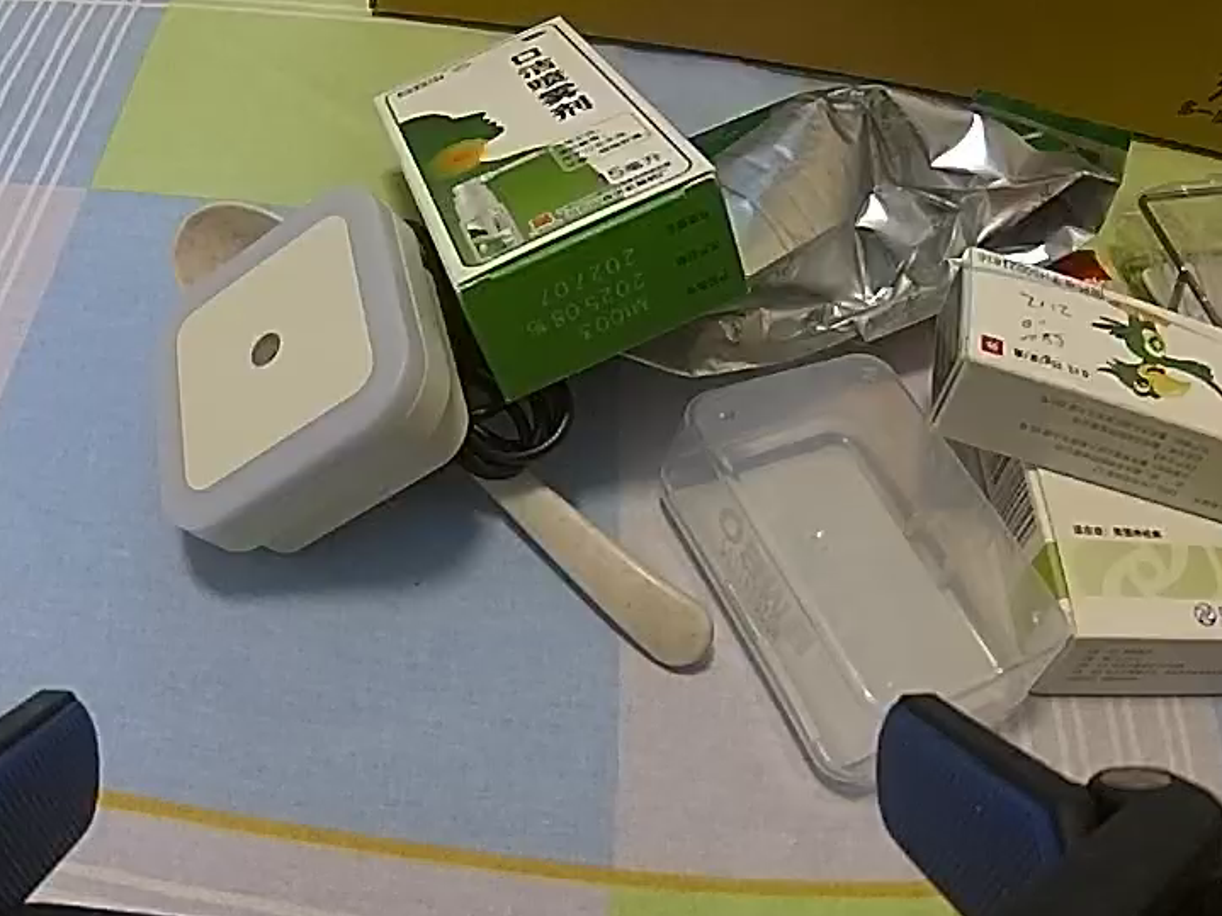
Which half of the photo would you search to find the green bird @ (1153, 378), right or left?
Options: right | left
right
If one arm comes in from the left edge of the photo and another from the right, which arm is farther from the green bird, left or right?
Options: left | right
left
